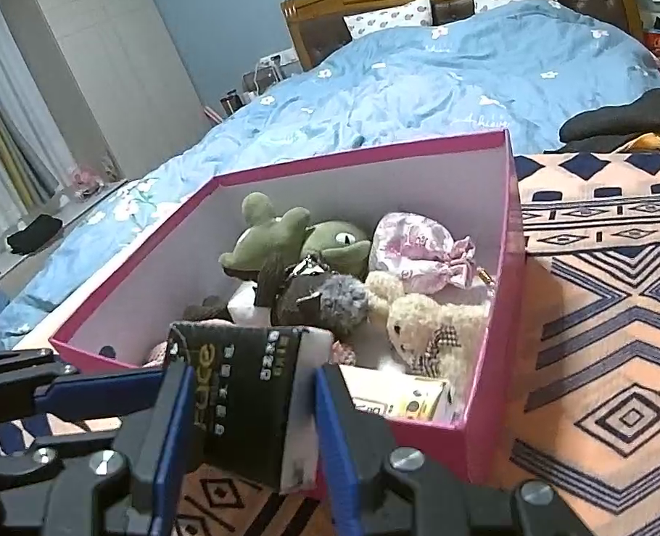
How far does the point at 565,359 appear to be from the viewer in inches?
10.02

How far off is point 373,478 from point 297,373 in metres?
0.044

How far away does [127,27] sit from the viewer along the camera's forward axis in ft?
7.566

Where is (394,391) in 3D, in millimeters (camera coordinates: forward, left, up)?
(206, -32, -58)

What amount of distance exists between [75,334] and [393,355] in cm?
23.6

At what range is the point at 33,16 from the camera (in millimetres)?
1848

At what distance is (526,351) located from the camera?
272mm

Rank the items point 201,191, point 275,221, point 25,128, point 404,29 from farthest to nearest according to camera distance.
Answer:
1. point 25,128
2. point 404,29
3. point 201,191
4. point 275,221

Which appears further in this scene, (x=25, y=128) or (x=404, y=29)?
(x=25, y=128)

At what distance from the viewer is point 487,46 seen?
1321 mm

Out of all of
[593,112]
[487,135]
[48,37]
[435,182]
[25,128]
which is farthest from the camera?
[25,128]

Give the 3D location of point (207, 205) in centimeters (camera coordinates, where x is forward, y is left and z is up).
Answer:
(42.5, 11.9, 6.2)

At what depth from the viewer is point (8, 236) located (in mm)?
2073

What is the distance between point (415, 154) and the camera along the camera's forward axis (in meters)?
0.334

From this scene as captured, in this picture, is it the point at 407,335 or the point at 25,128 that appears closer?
the point at 407,335

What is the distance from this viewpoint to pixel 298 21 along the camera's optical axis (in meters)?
2.118

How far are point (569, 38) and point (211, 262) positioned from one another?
4.651 ft

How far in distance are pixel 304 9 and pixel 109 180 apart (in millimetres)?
1513

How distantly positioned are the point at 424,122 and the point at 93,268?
857mm

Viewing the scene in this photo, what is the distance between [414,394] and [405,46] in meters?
1.607

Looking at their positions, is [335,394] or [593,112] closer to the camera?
[335,394]

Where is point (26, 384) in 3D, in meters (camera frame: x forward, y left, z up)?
(0.137, 0.113, -0.046)

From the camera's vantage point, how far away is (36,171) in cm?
220.2
